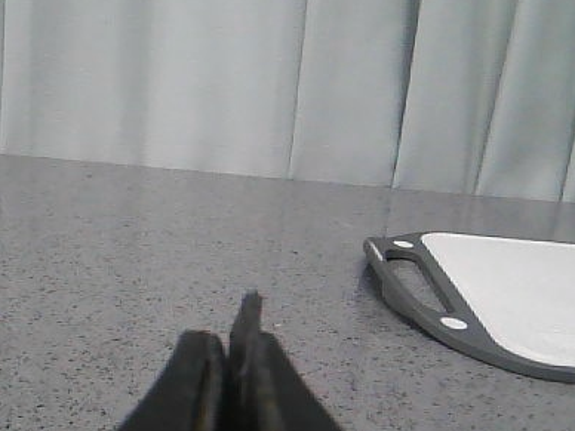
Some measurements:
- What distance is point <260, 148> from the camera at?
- 797 millimetres
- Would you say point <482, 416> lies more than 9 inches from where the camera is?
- yes
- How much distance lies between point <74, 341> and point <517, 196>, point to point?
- 594 millimetres
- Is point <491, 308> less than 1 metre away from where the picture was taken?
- yes
